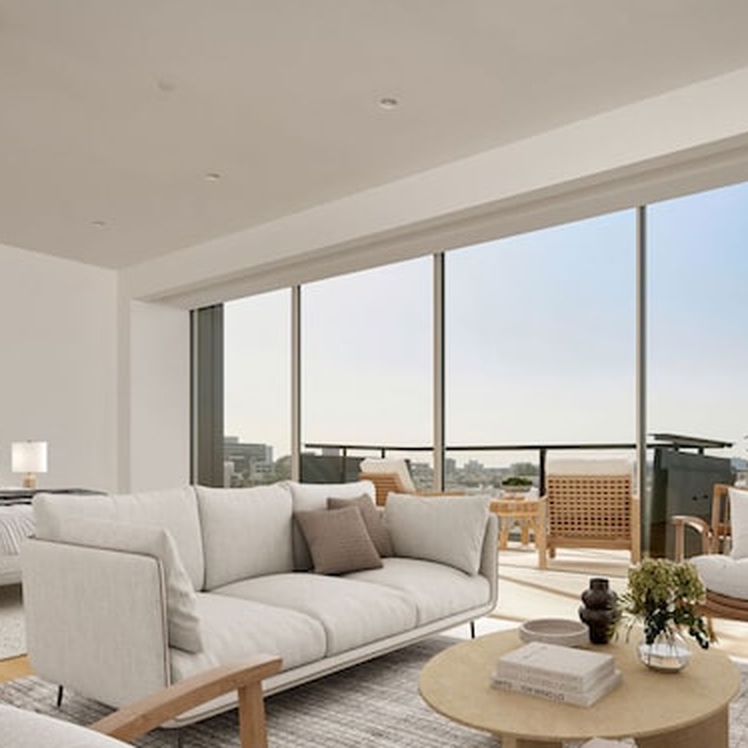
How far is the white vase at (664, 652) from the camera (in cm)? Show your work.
Opposite edges: (638, 652), (690, 652)
Real size ≈ 15.2 cm
Size in the image = 690 - 638 = 52 px
Focal length ≈ 790 px
Depth = focal length · real size / size in the image = 790 · 15.2 / 52 = 230.9 cm
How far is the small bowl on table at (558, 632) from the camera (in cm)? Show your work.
Opposite edges: (519, 627), (588, 635)
Real size ≈ 22.5 cm
Size in the image = √((588 - 519)² + (635 - 627)²) = 69 px
Depth = focal length · real size / size in the image = 790 · 22.5 / 69 = 257.6 cm
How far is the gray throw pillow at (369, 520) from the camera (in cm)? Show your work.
Opposite edges: (330, 497), (392, 555)
Real size ≈ 41.9 cm
Size in the image = √((392 - 330)² + (555 - 497)²) = 85 px
Depth = focal length · real size / size in the image = 790 · 41.9 / 85 = 389.4 cm
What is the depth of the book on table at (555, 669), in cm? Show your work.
Opposite edges: (498, 660), (613, 672)
Real size ≈ 31.0 cm
Size in the image = √((613 - 498)² + (672 - 660)²) = 116 px
Depth = focal length · real size / size in the image = 790 · 31.0 / 116 = 211.1 cm
